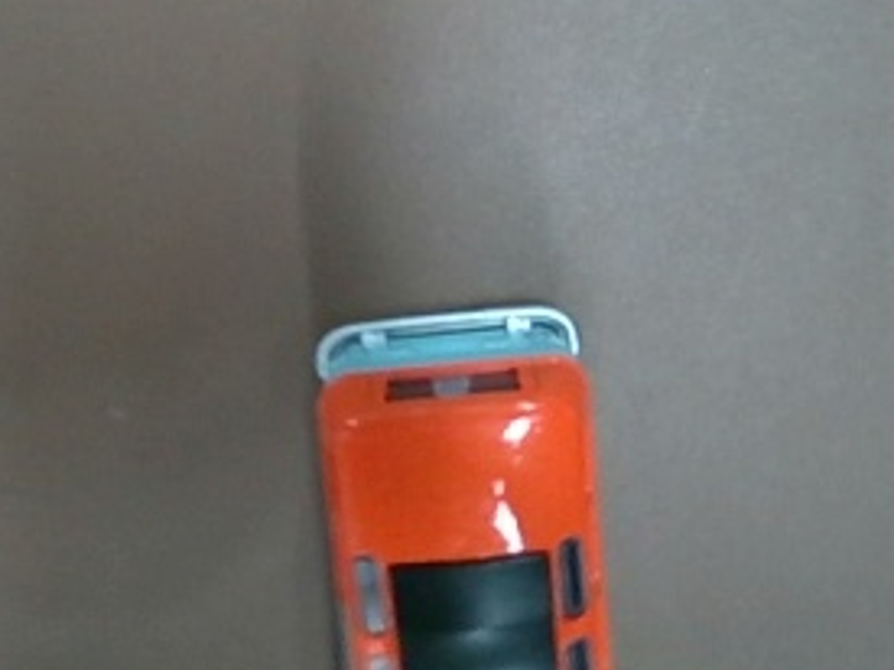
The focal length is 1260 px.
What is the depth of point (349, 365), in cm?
24.1
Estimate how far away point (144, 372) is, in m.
0.250
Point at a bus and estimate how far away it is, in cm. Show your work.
Pixel: (476, 645)
Opposite edges: (342, 652), (605, 632)
Span in pixels = sqrt((605 - 342)^2 + (652 - 632)^2) = 264 px
Actual span ≈ 4.6 cm
Distance = focal length * actual span / span in pixels = 1260 * 4.6 / 264 = 22.0 cm
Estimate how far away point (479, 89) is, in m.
0.242
